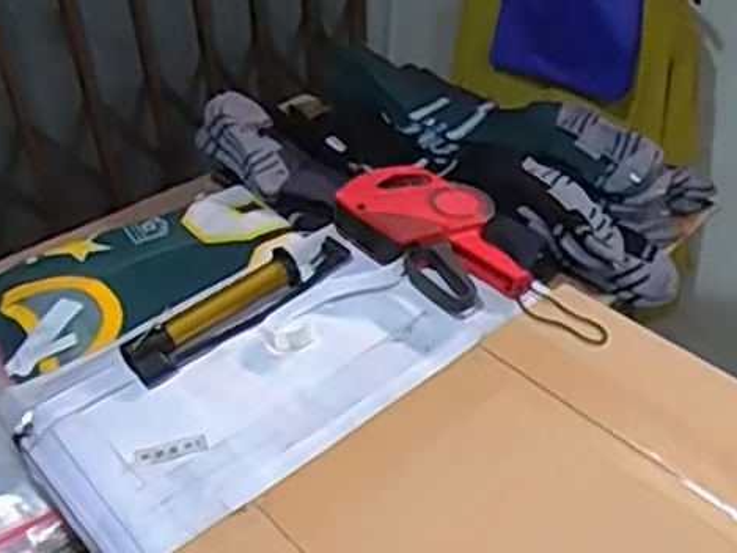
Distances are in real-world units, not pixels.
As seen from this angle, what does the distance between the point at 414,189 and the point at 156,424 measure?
376 millimetres

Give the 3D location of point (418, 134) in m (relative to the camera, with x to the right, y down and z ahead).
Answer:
(0.073, -0.206, 1.347)

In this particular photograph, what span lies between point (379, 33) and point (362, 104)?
3.304 feet

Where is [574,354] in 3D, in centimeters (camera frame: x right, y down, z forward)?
(18.7, 7.0, 84.3)

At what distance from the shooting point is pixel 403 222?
0.975 m

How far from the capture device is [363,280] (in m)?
0.943

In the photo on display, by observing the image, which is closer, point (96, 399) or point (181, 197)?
point (96, 399)

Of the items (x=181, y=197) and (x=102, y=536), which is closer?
(x=102, y=536)

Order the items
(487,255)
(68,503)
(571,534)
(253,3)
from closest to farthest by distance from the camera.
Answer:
(571,534), (68,503), (487,255), (253,3)

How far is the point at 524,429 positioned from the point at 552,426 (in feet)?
0.078

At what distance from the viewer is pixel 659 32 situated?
5.139 ft

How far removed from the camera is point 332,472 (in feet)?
2.449

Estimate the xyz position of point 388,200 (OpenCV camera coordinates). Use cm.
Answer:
(2.2, -8.2, 99.8)

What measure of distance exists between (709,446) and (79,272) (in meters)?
0.725

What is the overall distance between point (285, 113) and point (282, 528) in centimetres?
83.7

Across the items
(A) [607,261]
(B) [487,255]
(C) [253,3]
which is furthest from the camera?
(C) [253,3]

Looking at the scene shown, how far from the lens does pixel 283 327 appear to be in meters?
0.894

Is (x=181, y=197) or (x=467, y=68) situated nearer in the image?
(x=181, y=197)

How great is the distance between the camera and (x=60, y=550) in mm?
847

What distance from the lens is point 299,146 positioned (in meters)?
1.303

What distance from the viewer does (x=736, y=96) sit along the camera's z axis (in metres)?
1.785

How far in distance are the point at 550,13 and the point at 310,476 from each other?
1.113m

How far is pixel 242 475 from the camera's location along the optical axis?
30.10 inches
